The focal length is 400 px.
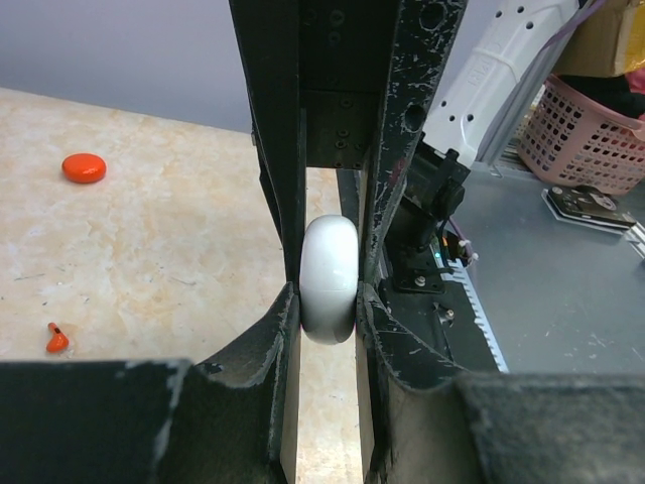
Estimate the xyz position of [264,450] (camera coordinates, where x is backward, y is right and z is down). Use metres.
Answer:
(-0.067, -0.011, 0.035)

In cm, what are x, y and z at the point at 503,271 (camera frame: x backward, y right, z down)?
(-56.4, 25.3, 4.2)

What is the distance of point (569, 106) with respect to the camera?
0.74m

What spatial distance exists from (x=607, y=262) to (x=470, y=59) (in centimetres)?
44.4

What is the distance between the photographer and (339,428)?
1.129 feet

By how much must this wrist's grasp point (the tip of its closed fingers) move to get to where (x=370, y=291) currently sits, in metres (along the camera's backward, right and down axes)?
(0.011, 0.014, -0.002)

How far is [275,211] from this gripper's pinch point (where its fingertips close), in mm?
46

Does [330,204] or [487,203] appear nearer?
[330,204]

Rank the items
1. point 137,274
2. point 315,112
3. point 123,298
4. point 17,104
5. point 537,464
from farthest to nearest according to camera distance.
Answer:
point 17,104, point 137,274, point 123,298, point 315,112, point 537,464

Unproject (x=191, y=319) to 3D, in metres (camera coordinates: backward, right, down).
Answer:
(-0.389, -0.134, 0.076)

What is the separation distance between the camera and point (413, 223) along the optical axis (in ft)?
1.66

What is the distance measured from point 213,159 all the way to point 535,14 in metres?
0.45

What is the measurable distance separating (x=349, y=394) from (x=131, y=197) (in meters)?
0.36

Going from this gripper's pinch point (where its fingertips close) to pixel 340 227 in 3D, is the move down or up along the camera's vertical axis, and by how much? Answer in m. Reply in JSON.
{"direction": "up", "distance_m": 0.024}

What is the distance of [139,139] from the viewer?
59.5cm

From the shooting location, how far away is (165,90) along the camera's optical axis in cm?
69.9

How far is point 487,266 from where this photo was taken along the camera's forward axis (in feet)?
1.85

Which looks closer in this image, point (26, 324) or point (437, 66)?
point (437, 66)

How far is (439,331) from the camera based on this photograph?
1.475ft

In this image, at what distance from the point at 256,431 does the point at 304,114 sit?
0.12 meters

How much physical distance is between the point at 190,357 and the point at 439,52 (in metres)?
0.33

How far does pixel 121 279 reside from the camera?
15.85 inches

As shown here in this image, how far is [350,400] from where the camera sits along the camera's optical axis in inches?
14.43

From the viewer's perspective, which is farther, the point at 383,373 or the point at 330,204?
the point at 330,204

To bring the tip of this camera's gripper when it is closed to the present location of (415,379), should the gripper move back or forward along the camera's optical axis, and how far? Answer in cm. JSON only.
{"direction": "back", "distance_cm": 8.2}

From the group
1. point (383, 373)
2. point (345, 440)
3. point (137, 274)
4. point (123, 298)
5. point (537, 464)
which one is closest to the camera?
point (537, 464)

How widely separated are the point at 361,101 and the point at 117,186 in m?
0.45
